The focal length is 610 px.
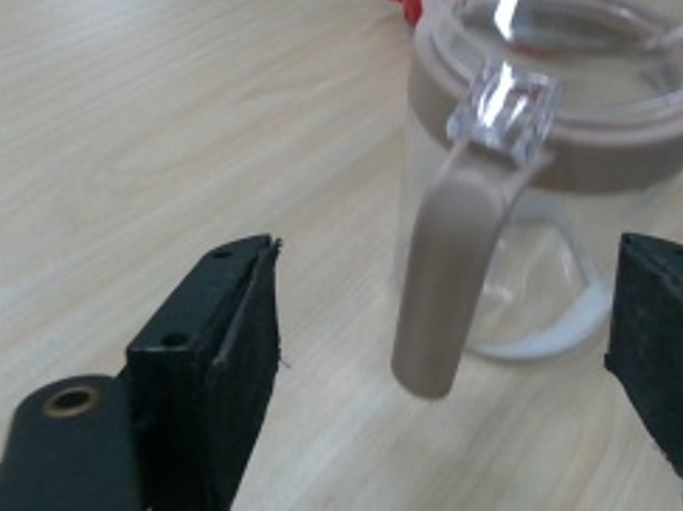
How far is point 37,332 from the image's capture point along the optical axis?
206 mm

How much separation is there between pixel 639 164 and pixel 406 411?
0.101m

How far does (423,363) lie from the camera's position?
152mm

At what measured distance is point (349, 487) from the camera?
0.174 m

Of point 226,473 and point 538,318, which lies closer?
point 226,473

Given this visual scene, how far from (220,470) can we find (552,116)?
0.096 meters

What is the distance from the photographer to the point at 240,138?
0.900 feet

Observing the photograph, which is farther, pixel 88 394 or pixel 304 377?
pixel 304 377

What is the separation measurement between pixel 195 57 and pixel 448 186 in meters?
0.233

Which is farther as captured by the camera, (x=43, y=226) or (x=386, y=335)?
(x=43, y=226)

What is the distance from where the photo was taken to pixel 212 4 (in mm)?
356

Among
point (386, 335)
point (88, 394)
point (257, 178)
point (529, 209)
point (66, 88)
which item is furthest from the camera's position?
point (66, 88)

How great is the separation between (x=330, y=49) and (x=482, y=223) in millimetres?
233

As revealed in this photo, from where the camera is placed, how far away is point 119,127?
27.7 centimetres

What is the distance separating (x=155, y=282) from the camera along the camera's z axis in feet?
0.724

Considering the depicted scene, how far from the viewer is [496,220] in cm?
12.2

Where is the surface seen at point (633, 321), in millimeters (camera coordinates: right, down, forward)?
(46, 10, 92)

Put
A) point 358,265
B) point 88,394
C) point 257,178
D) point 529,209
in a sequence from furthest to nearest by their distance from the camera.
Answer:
point 257,178 → point 358,265 → point 529,209 → point 88,394

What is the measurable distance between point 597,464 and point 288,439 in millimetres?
92

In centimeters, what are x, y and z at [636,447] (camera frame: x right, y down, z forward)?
(9.0, 5.9, 17.9)

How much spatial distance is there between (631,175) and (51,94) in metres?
0.261

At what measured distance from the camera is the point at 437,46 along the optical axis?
15.1cm

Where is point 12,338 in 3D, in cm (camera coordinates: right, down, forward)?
(-10.4, 2.6, 20.5)
